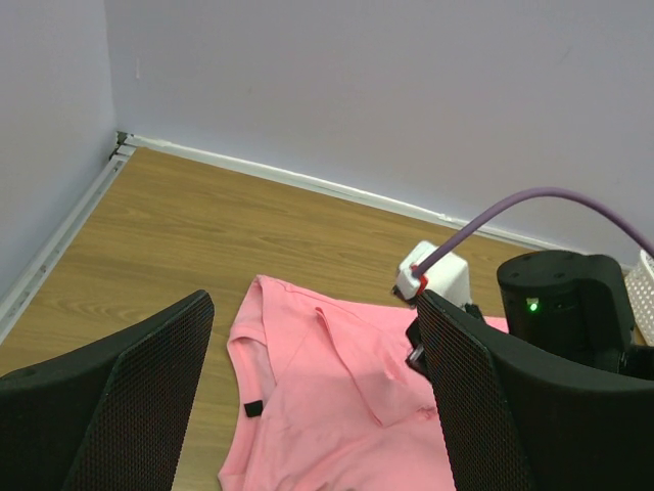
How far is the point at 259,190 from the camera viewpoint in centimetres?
67.3

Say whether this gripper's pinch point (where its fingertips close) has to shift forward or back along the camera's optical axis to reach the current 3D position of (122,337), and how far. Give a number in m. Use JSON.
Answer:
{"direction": "back", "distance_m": 0.050}

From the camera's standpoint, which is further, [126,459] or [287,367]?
[287,367]

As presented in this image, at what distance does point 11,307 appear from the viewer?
43.1 centimetres

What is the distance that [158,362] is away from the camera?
10.6 cm

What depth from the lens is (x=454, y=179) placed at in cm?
74.4

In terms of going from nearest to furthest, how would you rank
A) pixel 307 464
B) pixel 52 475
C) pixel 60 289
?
pixel 52 475
pixel 307 464
pixel 60 289

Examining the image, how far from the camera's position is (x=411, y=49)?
1.919ft

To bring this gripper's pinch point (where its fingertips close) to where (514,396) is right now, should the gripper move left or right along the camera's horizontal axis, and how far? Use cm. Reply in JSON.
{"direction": "right", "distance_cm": 4.1}

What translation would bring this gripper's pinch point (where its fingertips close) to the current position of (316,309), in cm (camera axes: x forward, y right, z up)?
(37.6, -1.2, -6.0)

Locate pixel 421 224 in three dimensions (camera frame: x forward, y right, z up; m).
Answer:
(0.746, 0.170, 0.050)

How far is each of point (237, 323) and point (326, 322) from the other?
0.112m

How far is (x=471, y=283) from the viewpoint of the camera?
0.674 metres

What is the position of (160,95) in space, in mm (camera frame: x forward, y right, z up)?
(645, -275, 253)

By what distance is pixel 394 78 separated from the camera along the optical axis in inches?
24.26

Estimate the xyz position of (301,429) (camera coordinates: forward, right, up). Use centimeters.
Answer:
(42.3, -3.0, -18.9)

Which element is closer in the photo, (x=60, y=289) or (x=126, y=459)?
(x=126, y=459)

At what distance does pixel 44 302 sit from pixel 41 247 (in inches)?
3.89

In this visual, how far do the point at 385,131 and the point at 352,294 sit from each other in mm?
291

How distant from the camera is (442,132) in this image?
26.65 inches

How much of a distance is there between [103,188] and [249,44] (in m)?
0.302

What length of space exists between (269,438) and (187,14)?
22.33 inches

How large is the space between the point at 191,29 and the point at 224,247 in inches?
12.61

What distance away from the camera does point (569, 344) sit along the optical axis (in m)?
0.253

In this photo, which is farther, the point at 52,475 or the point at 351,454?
the point at 351,454

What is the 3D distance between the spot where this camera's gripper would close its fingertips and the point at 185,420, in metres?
0.060

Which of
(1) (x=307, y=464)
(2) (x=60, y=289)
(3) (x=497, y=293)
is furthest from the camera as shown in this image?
(3) (x=497, y=293)
